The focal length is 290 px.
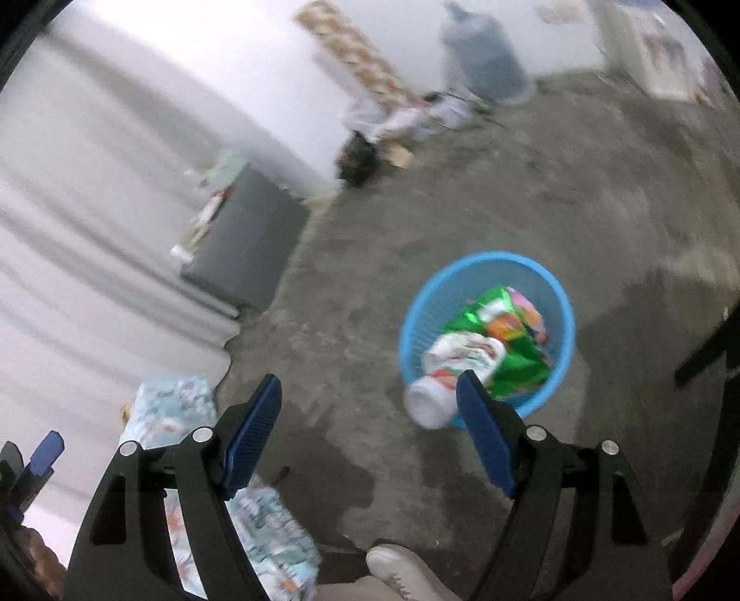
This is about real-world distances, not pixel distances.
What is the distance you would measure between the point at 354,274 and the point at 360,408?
0.439 m

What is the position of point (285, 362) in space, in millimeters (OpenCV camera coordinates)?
(-300, 205, 987)

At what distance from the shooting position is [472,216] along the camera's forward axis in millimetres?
727

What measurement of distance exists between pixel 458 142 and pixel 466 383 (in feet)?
3.516

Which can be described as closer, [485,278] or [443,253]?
[485,278]

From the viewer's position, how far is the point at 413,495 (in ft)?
1.666

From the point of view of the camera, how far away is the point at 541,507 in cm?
4.5

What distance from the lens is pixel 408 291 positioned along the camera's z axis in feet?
2.509

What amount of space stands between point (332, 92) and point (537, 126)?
108.4cm

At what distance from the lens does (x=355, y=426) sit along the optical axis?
26.98 inches

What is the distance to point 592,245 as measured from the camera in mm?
471

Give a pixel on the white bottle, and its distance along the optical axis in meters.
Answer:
(451,365), 0.338 meters

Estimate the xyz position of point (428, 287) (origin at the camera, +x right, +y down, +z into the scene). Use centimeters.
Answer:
(9.5, -2.9, 44.4)

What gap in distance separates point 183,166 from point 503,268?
1.527m

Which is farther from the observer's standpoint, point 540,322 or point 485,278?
point 485,278

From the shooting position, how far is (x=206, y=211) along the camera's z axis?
1079mm

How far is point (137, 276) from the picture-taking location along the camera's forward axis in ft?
3.039

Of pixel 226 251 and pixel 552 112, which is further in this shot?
pixel 226 251

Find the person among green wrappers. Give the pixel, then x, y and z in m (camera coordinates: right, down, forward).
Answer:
[514,342], at (0.218, 0.055, 0.385)
